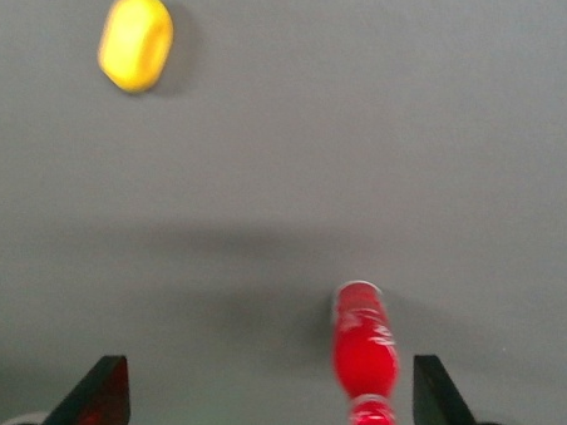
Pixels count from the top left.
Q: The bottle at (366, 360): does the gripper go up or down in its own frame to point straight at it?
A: down
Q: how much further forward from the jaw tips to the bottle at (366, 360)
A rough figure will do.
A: 18 centimeters
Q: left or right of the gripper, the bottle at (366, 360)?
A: right
